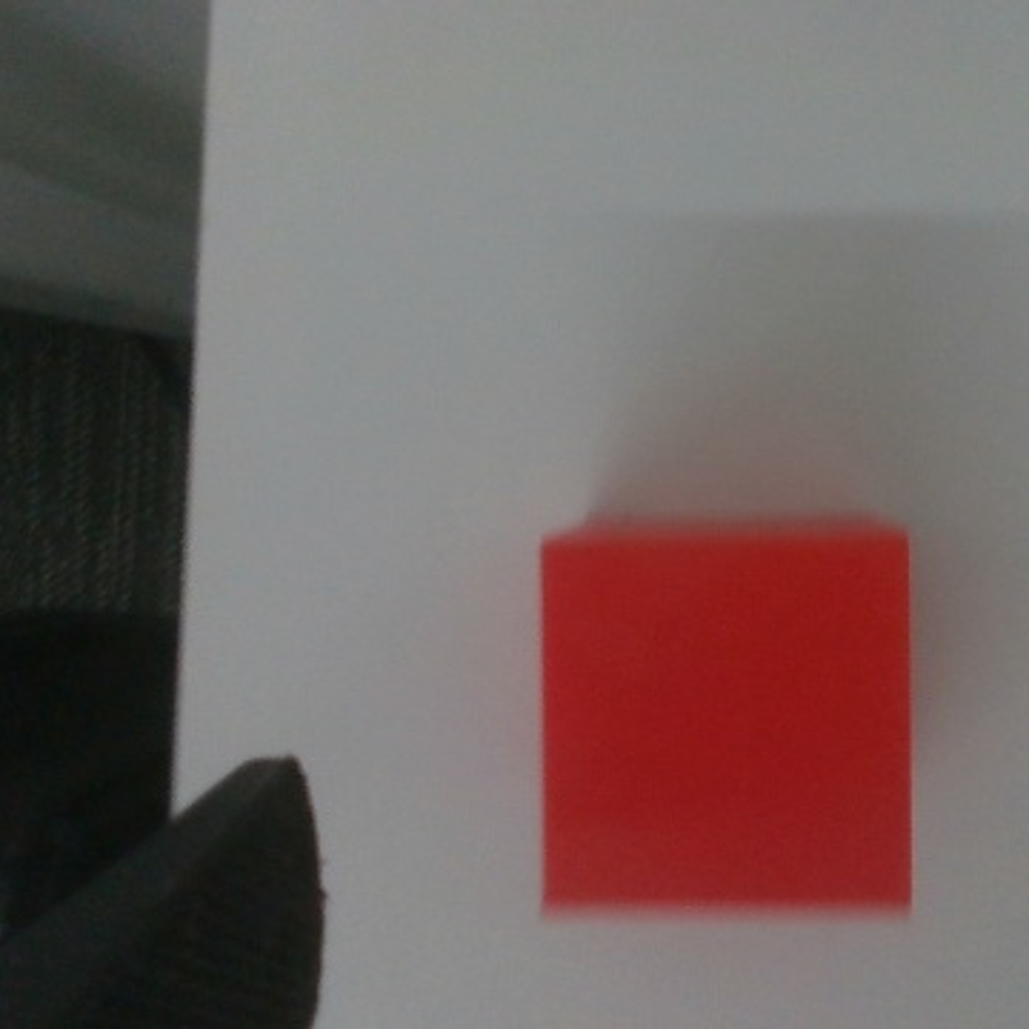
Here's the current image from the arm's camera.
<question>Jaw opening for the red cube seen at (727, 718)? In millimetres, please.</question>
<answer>49 mm</answer>
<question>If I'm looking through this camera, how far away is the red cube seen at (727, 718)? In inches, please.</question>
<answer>6.8 in</answer>
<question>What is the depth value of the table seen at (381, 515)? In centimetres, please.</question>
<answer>23.4 cm</answer>
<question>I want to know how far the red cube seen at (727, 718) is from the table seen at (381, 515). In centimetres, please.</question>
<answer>9.0 cm</answer>
